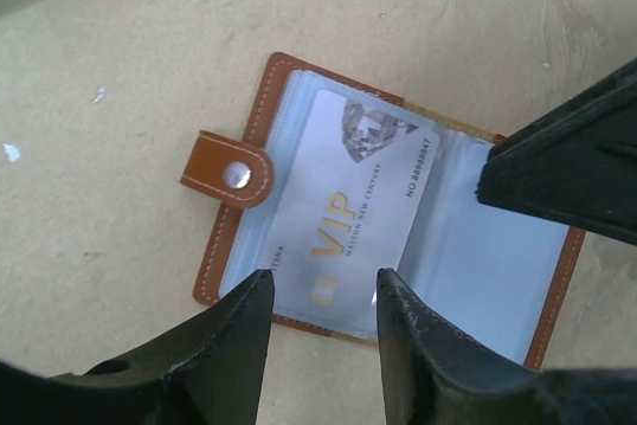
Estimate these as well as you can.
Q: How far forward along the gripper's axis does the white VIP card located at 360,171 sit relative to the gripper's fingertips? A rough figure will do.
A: Roughly 0.05 meters ahead of the tips.
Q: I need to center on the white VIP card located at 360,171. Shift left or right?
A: For the white VIP card located at 360,171, it's right.
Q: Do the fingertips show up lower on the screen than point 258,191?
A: Yes.
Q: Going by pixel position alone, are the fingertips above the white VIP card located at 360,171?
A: No.
